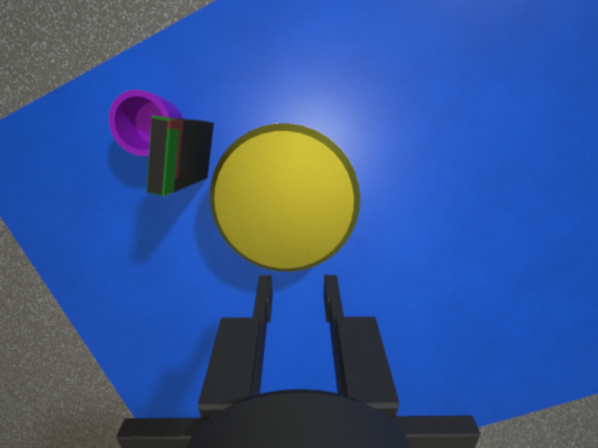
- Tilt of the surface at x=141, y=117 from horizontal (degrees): 1°
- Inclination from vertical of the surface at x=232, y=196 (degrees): 90°
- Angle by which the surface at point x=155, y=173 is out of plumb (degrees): 90°
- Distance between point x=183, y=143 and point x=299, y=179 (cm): 6.2 cm
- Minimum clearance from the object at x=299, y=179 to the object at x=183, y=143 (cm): 1.1 cm
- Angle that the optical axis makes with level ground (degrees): 74°
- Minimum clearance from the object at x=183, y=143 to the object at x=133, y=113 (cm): 0.7 cm
